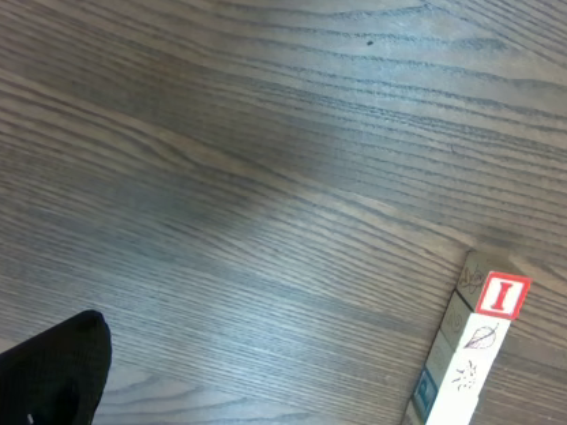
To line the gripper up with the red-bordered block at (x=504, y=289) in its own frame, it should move 10.6 centimetres to the right and 11.0 centimetres down.
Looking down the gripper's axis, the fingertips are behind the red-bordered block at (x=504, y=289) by 14.7 centimetres.
